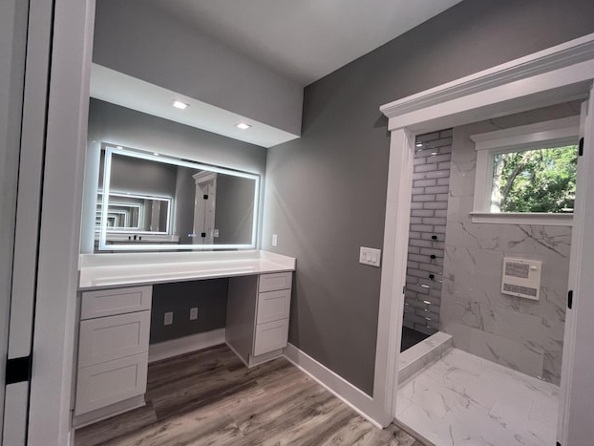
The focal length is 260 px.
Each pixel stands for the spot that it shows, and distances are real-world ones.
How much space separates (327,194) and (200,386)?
6.05 ft

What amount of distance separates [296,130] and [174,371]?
2395mm

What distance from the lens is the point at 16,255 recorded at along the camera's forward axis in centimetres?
57

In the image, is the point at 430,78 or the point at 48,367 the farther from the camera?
the point at 430,78

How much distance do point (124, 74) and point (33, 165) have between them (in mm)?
1324

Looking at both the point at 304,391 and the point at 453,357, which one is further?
the point at 453,357

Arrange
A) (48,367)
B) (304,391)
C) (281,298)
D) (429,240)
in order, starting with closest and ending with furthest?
(48,367) < (304,391) < (281,298) < (429,240)

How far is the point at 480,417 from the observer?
1.86 meters

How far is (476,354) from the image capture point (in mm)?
2774

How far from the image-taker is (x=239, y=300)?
8.19 ft

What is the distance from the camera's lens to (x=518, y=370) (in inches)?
99.2

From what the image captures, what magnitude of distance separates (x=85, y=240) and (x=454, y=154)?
3.79 meters

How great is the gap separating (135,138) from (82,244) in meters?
0.94

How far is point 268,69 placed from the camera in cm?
217

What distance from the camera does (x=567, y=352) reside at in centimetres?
111

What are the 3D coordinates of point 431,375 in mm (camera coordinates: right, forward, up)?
(1243, 2379, -1417)

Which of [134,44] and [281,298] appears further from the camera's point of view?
[281,298]

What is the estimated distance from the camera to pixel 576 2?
1129 millimetres

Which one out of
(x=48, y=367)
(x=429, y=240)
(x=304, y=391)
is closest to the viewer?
(x=48, y=367)

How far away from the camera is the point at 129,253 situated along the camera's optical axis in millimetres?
2161

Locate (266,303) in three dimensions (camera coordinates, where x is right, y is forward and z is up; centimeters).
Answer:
(-27, 231, -73)

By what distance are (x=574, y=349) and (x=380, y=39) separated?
2.02m

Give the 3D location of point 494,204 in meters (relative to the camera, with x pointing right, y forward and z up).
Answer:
(2.18, 2.85, 0.20)
